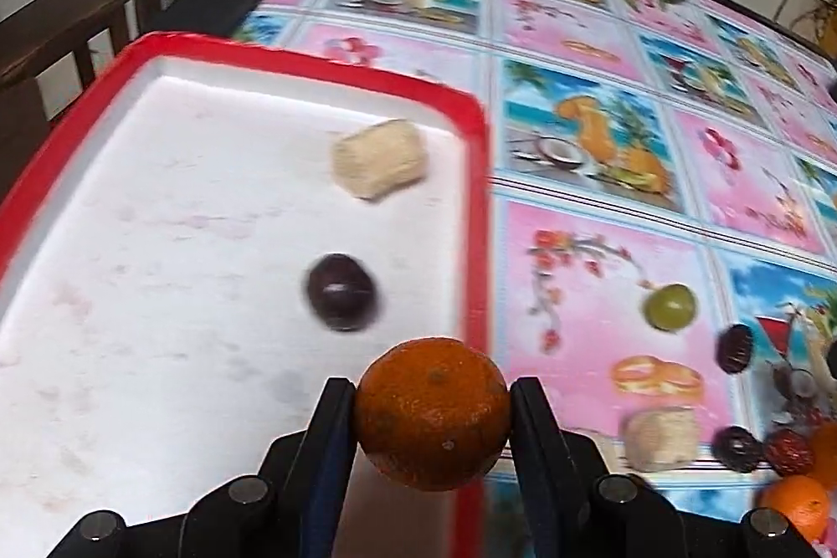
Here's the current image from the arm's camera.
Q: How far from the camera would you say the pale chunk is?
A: About 23.3 cm
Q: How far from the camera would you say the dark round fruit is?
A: About 19.0 cm
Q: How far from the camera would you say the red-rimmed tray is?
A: About 23.7 cm
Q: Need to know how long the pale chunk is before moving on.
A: About 4.8 cm
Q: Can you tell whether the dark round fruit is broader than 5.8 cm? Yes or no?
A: No
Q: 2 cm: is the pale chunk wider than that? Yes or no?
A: Yes
